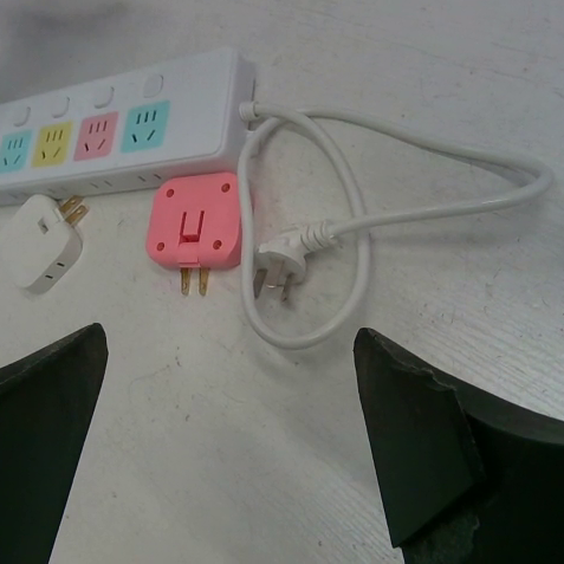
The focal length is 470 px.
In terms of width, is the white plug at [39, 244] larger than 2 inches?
Yes.
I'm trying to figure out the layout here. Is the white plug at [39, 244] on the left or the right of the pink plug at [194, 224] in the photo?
Left.
